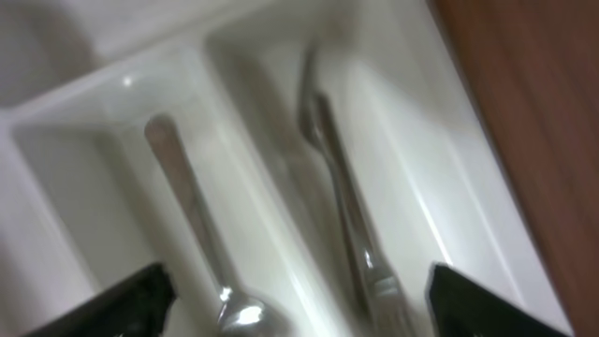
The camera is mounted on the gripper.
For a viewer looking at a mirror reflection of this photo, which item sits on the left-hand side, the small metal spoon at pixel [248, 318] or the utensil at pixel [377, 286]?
the utensil
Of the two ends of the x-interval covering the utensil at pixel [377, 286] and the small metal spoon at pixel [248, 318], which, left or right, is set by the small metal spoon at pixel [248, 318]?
left
